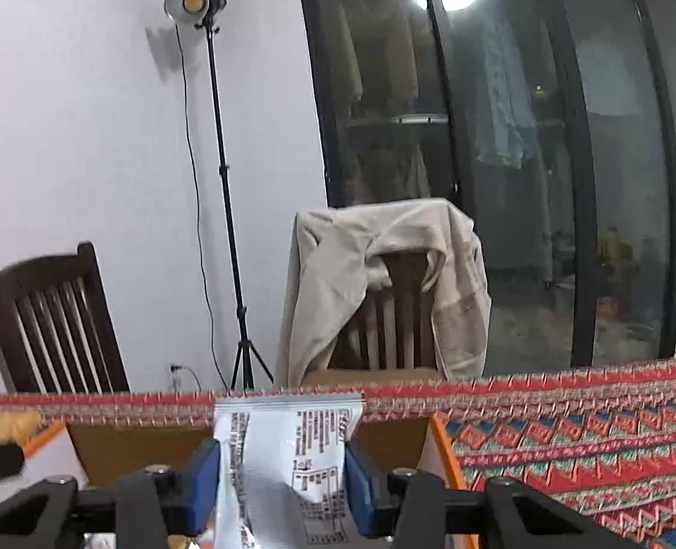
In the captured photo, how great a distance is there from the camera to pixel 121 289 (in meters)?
1.182

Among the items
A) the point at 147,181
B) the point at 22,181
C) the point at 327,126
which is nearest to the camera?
the point at 22,181

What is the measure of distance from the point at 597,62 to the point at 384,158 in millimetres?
1203

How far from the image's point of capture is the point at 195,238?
166.9 cm

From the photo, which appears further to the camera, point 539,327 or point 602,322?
point 539,327

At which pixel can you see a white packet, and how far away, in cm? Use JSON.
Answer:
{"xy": [280, 471], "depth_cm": 12.1}

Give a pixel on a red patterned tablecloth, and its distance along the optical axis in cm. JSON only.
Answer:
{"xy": [614, 452], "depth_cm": 33.6}

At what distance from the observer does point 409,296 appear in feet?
3.863

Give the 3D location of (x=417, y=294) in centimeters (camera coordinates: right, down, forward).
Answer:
(20.9, 5.0, 117.3)

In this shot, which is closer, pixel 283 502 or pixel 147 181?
pixel 283 502

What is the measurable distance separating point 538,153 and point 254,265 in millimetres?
1573

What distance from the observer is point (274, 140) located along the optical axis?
172.1cm

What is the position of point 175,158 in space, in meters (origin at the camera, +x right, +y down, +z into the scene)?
(-0.604, -0.461, 1.607)

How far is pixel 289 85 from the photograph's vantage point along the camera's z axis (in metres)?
1.721

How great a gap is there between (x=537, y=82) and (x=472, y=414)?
2.015 metres

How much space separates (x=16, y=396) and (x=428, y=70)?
193.8 cm

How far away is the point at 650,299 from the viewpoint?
1.874 meters

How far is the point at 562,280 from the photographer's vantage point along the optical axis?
205.3cm

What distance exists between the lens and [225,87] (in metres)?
1.645
